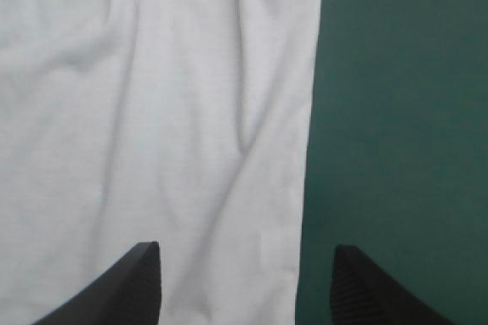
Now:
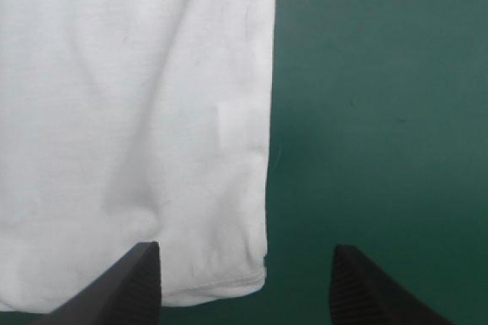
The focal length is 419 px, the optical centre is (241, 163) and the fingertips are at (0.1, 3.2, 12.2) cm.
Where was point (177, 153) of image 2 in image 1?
[228, 269]
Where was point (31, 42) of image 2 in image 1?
[132, 186]
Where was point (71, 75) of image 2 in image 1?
[156, 208]
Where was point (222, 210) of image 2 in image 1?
[260, 317]
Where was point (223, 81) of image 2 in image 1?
[265, 216]
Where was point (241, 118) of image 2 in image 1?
[278, 244]
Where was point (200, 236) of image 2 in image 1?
out of view
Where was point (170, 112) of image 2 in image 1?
[225, 238]
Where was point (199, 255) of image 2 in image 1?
out of view
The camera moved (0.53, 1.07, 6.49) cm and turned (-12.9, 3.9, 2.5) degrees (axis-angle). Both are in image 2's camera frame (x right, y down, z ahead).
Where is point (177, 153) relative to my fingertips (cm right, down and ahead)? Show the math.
In image 1: (228, 269)
Lens distortion: small
With the camera's turn undone = (228, 269) rotated by (12.9, -3.9, -2.5) degrees = (203, 174)
Shift in x = 203 − 177 = 26 px
Pixels from centre = 203 − 241 = -38 px
Depth = (focal length × move right − pixels from centre × move ahead) ÷ shift = (419 × 0.53 − (-38) × 6.49) ÷ 26 = (222.07 − (-246.62)) ÷ 26 = 468.69 ÷ 26 = 18.0 cm
Right of the camera = (x − centre x) × depth ÷ focal length = (177 − 241) × 18.0 ÷ 419 = -2.7 cm
Down from the camera = (y − centre y) × depth ÷ focal length = (153 − 163) × 18.0 ÷ 419 = -0.4 cm
Offset = (right, down, depth) − fingertips = (-2.7, -0.4, 18.0) − (0.1, 3.2, 12.2) = (-2.8, -3.6, 5.8) cm
Between the fingers? no
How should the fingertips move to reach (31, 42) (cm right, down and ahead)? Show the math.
In image 1: (132, 186)
Lens distortion: small
With the camera's turn undone = (132, 186) rotated by (12.9, -3.9, -2.5) degrees = (98, 96)
Shift in x = 98 − 31 = 67 px
Pixels from centre = 98 − 241 = -143 px
Depth = (focal length × move right − pixels from centre × move ahead) ÷ shift = (419 × 0.53 − (-143) × 6.49) ÷ 67 = (222.07 − (-928.07)) ÷ 67 = 1150.14 ÷ 67 = 17.2 cm
Right of the camera = (x − centre x) × depth ÷ focal length = (31 − 241) × 17.2 ÷ 419 = -8.6 cm
Down from the camera = (y − centre y) × depth ÷ focal length = (42 − 163) × 17.2 ÷ 419 = -5.0 cm
Offset = (right, down, depth) − fingertips = (-8.6, -5.0, 17.2) − (0.1, 3.2, 12.2) = (-8.7, -8.2, 5.0) cm
Between the fingers? no
